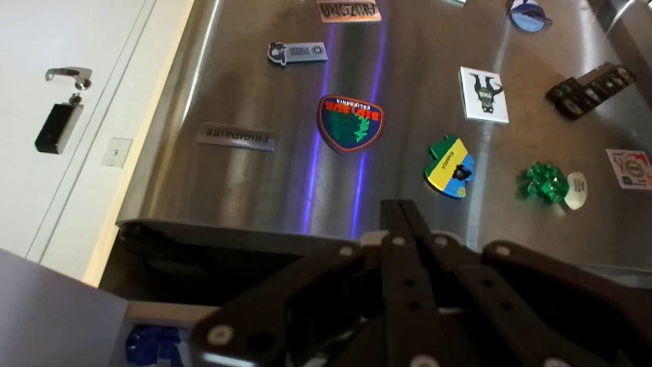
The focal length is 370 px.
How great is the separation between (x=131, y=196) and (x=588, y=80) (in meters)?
0.554

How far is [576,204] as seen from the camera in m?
0.408

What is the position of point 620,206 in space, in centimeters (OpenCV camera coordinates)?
(32.4, 2.5, 41.7)

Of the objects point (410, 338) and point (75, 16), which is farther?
point (75, 16)

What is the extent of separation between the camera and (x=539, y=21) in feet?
1.742

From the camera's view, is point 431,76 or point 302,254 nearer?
point 302,254

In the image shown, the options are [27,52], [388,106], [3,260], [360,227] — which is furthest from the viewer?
[27,52]

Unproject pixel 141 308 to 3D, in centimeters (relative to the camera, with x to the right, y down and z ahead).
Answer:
(-20.3, 13.4, 40.5)

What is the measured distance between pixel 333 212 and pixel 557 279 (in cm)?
26.8

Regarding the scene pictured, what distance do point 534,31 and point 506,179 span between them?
0.252 metres

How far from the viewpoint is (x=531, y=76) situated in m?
0.481

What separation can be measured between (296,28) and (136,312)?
0.373m

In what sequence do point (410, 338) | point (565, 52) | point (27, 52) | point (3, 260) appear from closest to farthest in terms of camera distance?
point (410, 338), point (3, 260), point (565, 52), point (27, 52)

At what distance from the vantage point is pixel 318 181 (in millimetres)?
377

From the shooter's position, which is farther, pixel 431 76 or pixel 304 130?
pixel 431 76

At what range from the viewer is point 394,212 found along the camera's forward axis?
6.05 inches

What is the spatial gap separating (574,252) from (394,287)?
0.376 meters

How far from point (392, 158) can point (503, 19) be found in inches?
11.59

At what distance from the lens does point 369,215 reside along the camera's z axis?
0.370 metres

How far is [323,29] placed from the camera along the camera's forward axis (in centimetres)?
46.4

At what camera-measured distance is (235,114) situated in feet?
1.296

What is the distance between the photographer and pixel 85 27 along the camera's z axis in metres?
1.433

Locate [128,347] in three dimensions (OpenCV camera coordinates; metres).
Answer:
(-0.234, 0.191, 0.436)
